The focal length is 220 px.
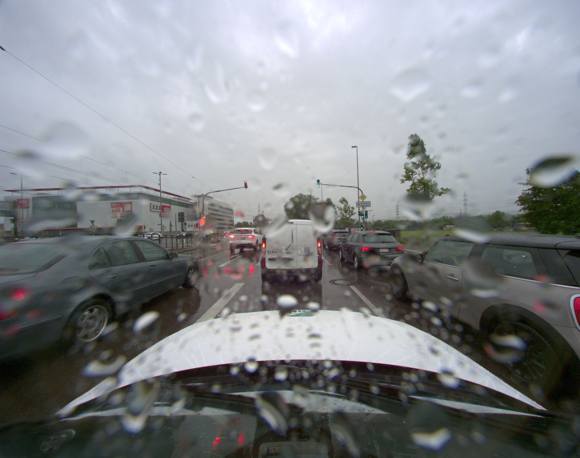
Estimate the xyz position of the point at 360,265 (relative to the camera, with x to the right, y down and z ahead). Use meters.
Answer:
(2.31, 1.30, 7.54)

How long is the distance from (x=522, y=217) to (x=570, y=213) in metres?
4.25

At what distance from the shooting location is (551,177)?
30.5 m

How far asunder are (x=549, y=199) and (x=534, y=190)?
1988 mm

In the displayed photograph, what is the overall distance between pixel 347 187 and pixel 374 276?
1735 centimetres

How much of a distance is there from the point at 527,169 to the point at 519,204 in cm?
501

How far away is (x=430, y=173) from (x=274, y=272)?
680 inches

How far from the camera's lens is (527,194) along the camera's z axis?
31035 mm

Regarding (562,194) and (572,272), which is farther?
(562,194)

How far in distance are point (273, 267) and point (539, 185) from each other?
4139cm

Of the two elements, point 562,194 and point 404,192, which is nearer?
point 404,192

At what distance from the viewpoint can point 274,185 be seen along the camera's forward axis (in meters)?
5.86

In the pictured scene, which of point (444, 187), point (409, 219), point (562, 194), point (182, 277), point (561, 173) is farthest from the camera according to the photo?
point (561, 173)

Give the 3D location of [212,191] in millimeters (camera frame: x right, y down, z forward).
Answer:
(-8688, -3794, 23185)

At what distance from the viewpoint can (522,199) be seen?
31022 millimetres

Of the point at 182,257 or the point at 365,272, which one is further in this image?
the point at 365,272

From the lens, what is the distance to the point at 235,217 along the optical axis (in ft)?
47.4

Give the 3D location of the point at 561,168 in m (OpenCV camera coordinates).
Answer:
(36.03, -7.89, 29.26)

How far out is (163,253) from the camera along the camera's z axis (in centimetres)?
465

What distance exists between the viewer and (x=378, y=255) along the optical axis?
7310mm

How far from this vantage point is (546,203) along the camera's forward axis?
28135 millimetres

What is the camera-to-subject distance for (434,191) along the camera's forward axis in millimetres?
15592

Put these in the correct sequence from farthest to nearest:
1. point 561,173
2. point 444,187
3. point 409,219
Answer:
point 561,173 > point 409,219 > point 444,187
